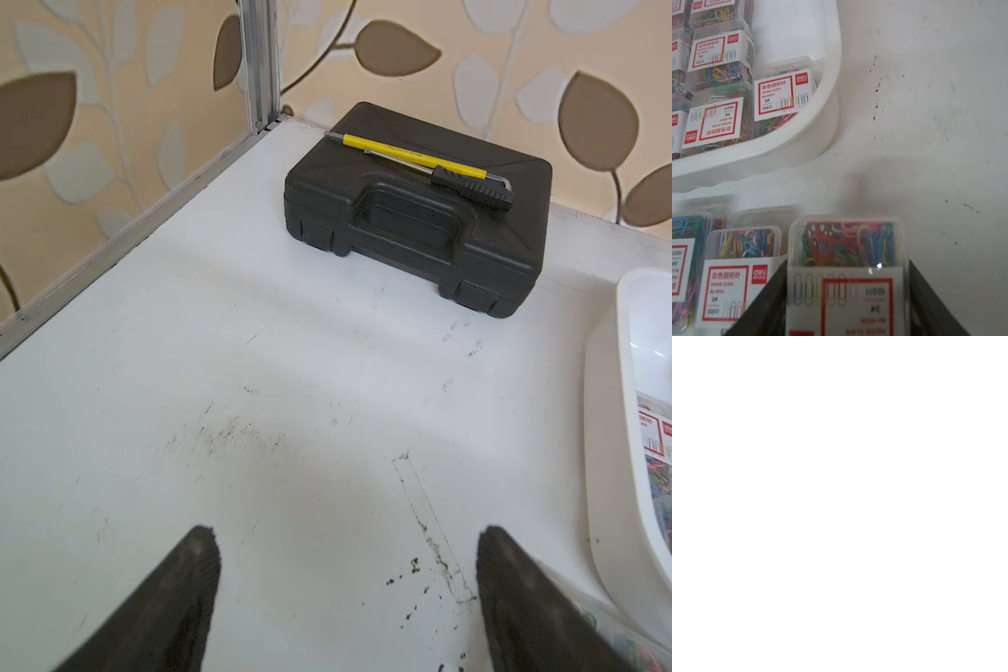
Operator: Distance of the black hard case at column 418, row 214 from the gripper fingertips? In cm, please.
Robot: Approximately 29.8 cm.
